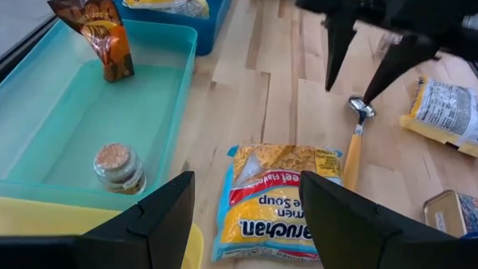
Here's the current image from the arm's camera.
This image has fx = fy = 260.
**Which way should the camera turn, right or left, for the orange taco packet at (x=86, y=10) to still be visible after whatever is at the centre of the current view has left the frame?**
left

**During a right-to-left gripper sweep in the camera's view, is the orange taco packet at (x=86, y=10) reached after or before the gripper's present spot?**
after

